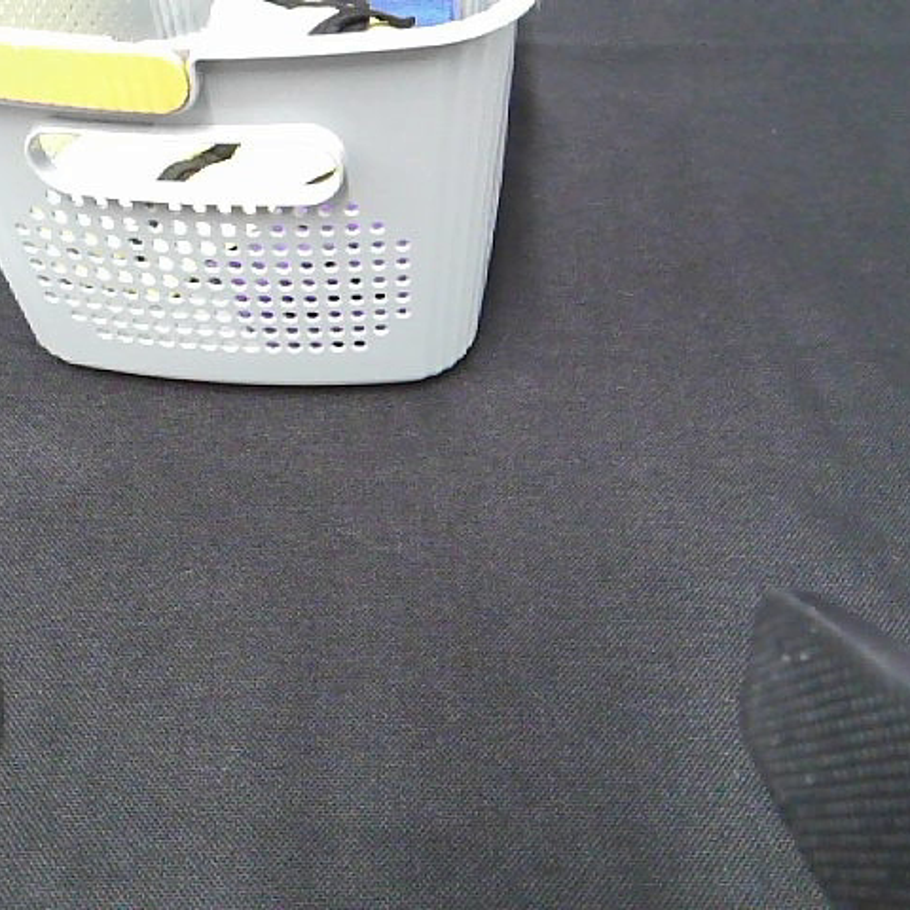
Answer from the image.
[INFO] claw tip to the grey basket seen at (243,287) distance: 296 millimetres
